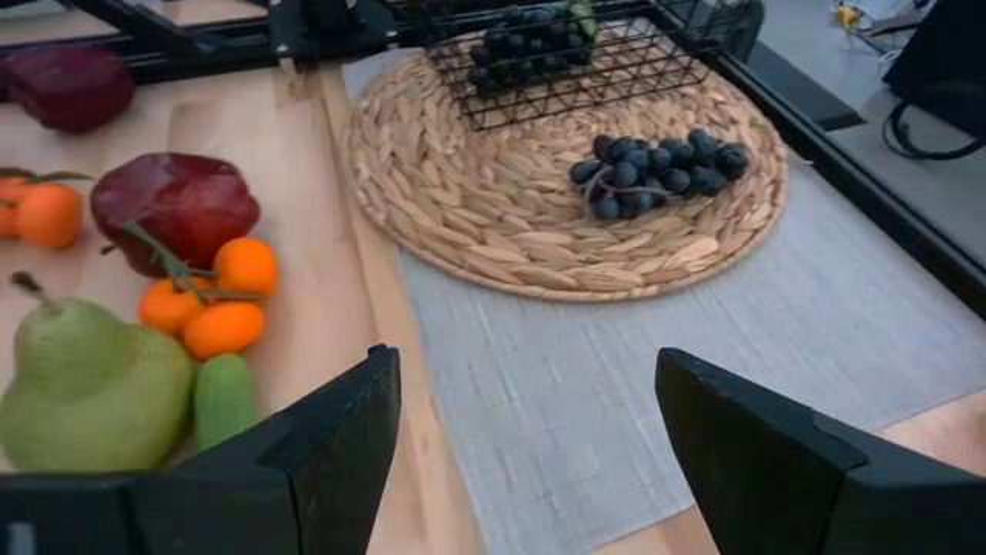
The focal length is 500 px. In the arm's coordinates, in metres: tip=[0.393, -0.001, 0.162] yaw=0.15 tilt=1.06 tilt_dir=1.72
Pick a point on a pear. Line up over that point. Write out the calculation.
Pear: pixel (97, 398)
Where the gripper would land: (507, 550)
Offset right in the picture ≈ -0.182 m
Offset up in the picture ≈ 0.044 m
Picture right, in the arm's axes = (cos(yaw), sin(yaw)) = (cos(0.15), sin(0.15)) = (0.989, 0.149)
Picture up, in the arm's axes = (-sin(yaw), cos(yaw)) = (-0.149, 0.989)
Move = offset right · picture right + offset up · picture up = -0.182 · (0.989, 0.149) + 0.044 · (-0.149, 0.989) = (-0.187, 0.016) m
Target = tip + move = (0.393, -0.001) + (-0.187, 0.016) = (0.206, 0.015) m
Length of the move = √((-0.187)² + 0.016²) = 0.188 m
Already lined up (within 0.02 m)? 0.188 ≥ 0.02, so no
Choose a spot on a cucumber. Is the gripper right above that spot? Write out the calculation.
Cucumber: pixel (224, 380)
Where the gripper would land: (507, 550)
Offset right in the picture ≈ -0.145 m
Offset up in the picture ≈ 0.068 m
Picture right, in the arm's axes = (cos(yaw), sin(yaw)) = (cos(0.15), sin(0.15)) = (0.989, 0.149)
Picture up, in the arm's axes = (-sin(yaw), cos(yaw)) = (-0.149, 0.989)
Move = offset right · picture right + offset up · picture up = -0.145 · (0.989, 0.149) + 0.068 · (-0.149, 0.989) = (-0.154, 0.046) m
Target = tip + move = (0.393, -0.001) + (-0.154, 0.046) = (0.239, 0.045) m
Length of the move = √((-0.154)² + 0.046²) = 0.161 m
Lined up (within 0.02 m)? 0.161 ≥ 0.02, so no
